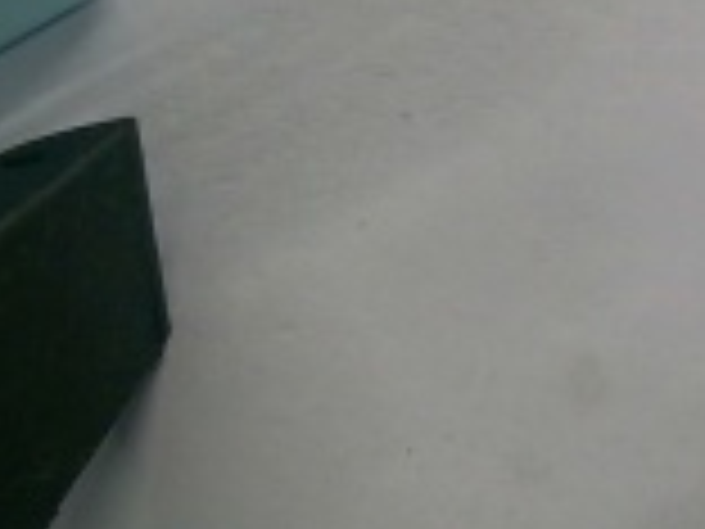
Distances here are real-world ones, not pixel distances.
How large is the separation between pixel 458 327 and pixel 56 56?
57 mm

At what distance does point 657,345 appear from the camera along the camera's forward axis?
94 millimetres

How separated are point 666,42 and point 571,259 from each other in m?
0.029

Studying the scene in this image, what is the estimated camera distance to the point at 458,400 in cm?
9.6

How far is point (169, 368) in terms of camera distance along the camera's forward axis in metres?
0.102

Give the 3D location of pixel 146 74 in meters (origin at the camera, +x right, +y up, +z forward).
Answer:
(-0.022, 0.022, 0.116)

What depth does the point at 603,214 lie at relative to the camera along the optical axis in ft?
0.329

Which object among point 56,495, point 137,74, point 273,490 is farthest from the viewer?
point 137,74

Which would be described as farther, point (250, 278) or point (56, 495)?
point (250, 278)

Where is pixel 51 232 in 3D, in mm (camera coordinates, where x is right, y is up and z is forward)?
(-20, 2, 73)

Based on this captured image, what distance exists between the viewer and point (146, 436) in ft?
0.328

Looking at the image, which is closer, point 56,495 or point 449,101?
point 56,495

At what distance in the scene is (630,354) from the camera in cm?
9.4

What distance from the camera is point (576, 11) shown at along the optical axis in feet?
0.362

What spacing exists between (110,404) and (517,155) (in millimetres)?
48

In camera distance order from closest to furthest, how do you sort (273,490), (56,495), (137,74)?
(56,495) → (273,490) → (137,74)

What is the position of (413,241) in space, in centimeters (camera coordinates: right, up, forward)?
(0.7, 0.2, 10.3)

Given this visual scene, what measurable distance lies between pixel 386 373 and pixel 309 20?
0.043m

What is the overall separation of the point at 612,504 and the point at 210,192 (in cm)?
5.3

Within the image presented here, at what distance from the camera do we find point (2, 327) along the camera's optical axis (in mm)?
69

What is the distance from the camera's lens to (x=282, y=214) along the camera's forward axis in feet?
0.350
